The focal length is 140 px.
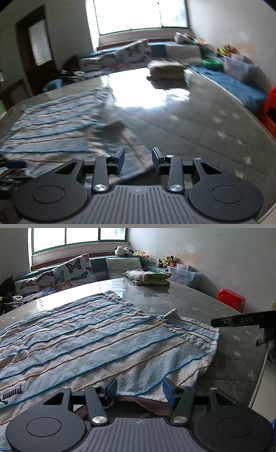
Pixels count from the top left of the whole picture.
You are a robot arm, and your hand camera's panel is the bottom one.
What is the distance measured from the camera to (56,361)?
19.8 centimetres

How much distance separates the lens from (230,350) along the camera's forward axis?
244mm

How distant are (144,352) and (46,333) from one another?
0.223 meters

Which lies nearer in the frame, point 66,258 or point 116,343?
point 116,343

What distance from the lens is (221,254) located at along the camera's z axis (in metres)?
1.243

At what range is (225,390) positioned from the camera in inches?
6.58

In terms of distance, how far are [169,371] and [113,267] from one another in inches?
83.32

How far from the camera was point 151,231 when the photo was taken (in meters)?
1.967

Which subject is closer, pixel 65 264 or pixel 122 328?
pixel 122 328

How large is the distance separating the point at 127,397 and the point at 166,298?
0.385 m

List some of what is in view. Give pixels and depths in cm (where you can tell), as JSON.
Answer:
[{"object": "clear bin", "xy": [185, 272]}, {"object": "red stool", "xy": [231, 299], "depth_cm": 112.6}, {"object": "grey star-patterned table", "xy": [227, 336], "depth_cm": 28.9}]

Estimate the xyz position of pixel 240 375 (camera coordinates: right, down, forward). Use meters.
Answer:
(0.185, 0.062, 0.189)

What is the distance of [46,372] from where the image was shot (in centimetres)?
17.7

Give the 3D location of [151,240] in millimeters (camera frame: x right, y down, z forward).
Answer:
(230, -1892, 2085)

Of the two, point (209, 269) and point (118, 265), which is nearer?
point (209, 269)

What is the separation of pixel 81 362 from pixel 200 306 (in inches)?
15.88

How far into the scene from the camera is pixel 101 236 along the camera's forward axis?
2.244 meters

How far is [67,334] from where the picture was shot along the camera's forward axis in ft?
0.847
